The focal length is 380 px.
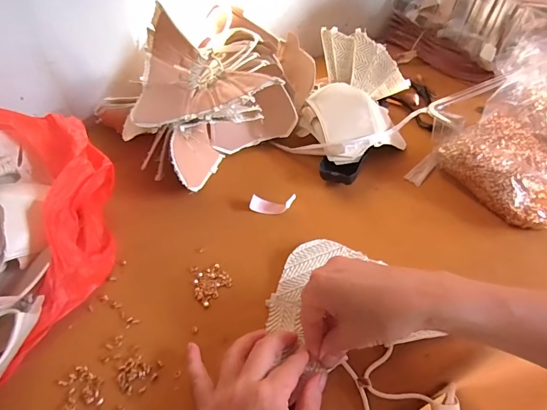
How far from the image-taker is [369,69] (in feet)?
1.89

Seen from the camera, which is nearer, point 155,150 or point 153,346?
point 153,346

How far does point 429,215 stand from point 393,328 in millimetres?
223

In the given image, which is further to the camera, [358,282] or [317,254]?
[317,254]

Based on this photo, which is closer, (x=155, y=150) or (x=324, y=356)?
(x=324, y=356)

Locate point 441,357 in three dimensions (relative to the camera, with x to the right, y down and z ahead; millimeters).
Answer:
(150, 137, 339)

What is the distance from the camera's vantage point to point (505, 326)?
0.24m

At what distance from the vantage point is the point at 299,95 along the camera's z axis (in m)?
0.59

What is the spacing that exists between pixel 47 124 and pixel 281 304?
0.39m

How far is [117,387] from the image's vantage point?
34.4 cm

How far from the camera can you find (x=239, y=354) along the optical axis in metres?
0.32

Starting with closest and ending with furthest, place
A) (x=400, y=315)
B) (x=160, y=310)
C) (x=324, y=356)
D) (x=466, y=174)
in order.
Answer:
(x=400, y=315)
(x=324, y=356)
(x=160, y=310)
(x=466, y=174)

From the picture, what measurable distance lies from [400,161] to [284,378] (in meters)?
0.35

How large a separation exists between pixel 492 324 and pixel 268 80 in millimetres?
335

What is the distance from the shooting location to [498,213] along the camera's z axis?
43.3 cm

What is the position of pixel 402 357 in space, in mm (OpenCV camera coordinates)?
(115, 136, 338)

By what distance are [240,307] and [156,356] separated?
3.61 inches

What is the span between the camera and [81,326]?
0.39m

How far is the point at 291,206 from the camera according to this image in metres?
0.47

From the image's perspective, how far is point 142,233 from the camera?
1.538 feet

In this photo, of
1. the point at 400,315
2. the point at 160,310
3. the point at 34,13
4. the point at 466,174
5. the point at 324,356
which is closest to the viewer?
the point at 400,315

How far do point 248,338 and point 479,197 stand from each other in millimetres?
318

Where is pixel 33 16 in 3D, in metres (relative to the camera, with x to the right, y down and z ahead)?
(-0.353, -0.278, 0.557)
